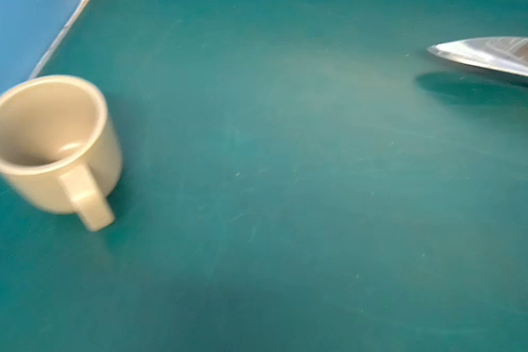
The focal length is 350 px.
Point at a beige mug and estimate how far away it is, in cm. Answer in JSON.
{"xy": [46, 133], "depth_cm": 21.2}
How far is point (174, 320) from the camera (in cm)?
19.3
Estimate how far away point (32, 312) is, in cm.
19.5
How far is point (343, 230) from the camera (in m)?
0.218
